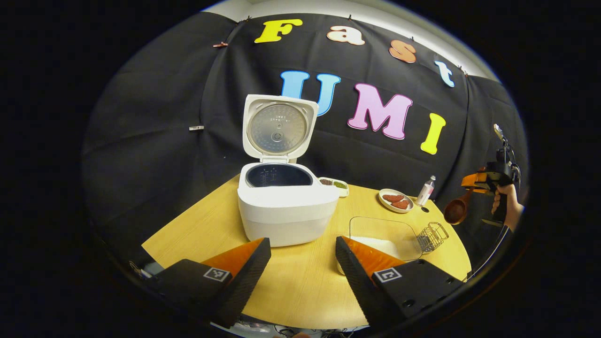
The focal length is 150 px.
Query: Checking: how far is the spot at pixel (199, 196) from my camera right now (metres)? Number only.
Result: 0.894
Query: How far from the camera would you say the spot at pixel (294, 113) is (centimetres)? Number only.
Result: 46.0
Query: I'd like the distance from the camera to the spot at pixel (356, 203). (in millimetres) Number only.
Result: 617
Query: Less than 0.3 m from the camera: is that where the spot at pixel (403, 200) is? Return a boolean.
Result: False
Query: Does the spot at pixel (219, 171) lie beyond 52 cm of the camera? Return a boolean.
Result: True
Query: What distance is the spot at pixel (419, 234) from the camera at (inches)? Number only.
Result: 14.9
